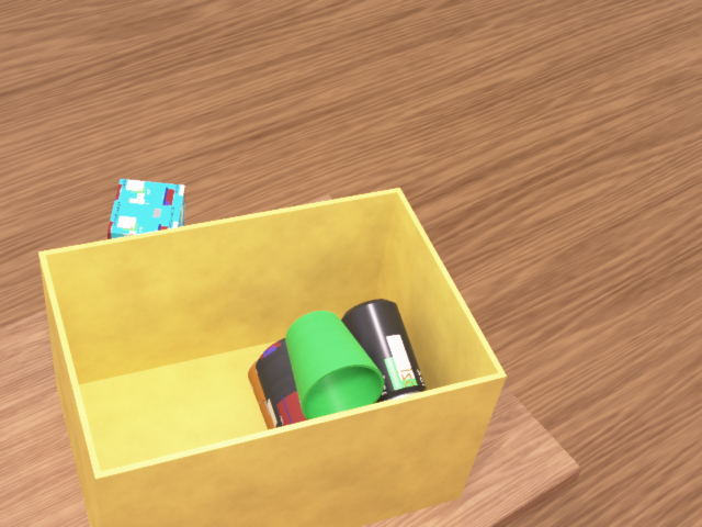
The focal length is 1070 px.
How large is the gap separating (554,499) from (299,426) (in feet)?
4.246

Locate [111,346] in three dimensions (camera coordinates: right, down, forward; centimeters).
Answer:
(-26.0, 9.0, 116.1)

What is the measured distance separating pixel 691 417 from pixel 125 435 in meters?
1.492

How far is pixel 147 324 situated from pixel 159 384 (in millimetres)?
85

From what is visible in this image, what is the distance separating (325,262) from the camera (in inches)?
46.84

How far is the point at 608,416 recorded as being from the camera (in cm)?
225.4

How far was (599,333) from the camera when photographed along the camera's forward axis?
241.0cm

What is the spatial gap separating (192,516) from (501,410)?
1.380 feet

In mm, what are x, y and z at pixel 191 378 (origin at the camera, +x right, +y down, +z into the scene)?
(-181, 130, 1214)

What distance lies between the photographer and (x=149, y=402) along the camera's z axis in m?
1.185

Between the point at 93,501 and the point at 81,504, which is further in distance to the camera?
the point at 81,504

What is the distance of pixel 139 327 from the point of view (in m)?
1.156

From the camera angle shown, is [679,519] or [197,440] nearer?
[197,440]

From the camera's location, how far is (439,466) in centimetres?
107.9

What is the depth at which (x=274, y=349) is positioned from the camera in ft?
3.560

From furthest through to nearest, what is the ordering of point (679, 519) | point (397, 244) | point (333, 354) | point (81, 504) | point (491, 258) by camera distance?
point (491, 258) → point (679, 519) → point (397, 244) → point (81, 504) → point (333, 354)

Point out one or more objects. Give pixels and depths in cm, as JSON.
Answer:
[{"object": "cup", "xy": [325, 355], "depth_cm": 99.0}]

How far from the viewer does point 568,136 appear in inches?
113.14
